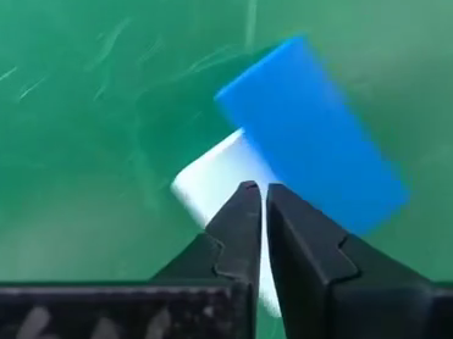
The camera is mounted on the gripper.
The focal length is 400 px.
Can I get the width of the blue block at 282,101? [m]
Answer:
It's about 0.028 metres across.
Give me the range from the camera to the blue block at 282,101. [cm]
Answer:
About 11.1 centimetres.
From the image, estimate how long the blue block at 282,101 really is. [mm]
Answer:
Roughly 58 millimetres at its longest.
